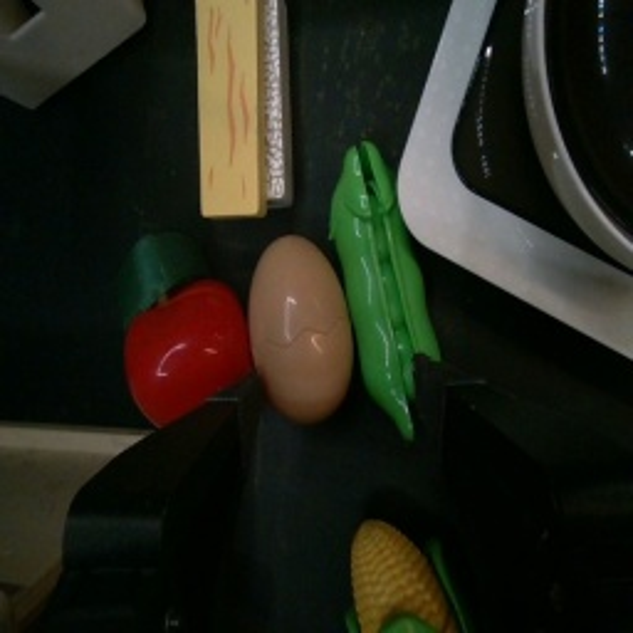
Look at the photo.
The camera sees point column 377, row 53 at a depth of 18.3 cm.
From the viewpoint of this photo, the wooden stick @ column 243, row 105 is 16.1 cm away.
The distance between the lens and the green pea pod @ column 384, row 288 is 16.0 cm.
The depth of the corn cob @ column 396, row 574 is 16.0 cm.
